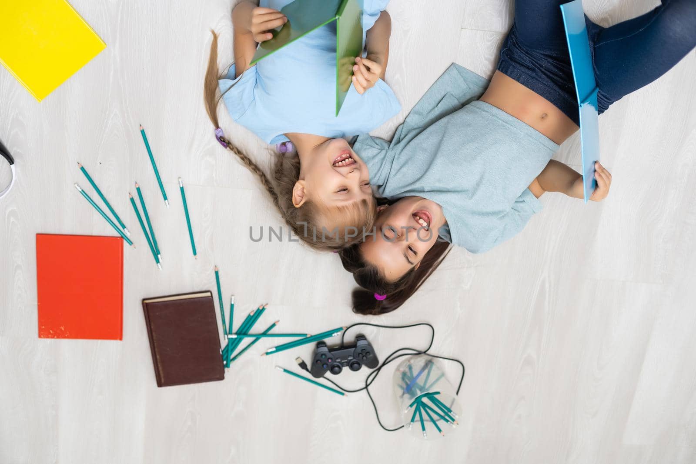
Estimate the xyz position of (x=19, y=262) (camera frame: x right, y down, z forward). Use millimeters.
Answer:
(-840, 79, 1101)

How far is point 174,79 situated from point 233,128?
18 cm

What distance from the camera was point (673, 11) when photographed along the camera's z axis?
0.85 metres

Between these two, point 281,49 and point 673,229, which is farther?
point 673,229

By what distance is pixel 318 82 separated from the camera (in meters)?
0.98

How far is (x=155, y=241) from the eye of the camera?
3.66 feet

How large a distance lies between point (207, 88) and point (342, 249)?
0.51 m

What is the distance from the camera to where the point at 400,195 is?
106cm

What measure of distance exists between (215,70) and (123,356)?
78cm

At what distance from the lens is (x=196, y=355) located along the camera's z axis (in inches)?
44.4

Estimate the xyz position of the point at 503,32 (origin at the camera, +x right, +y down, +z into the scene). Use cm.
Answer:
(39, -51, 110)

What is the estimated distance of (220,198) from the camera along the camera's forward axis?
3.67ft

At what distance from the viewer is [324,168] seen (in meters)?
0.96

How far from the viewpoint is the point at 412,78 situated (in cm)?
111

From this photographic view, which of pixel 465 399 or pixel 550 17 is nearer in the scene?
pixel 550 17

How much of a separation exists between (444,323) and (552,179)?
47 centimetres

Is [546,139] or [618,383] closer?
[546,139]

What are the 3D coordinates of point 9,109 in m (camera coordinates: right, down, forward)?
(-0.83, -0.30, 1.06)

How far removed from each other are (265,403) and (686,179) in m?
1.29

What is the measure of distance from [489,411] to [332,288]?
0.57 meters

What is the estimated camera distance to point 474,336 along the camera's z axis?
120cm
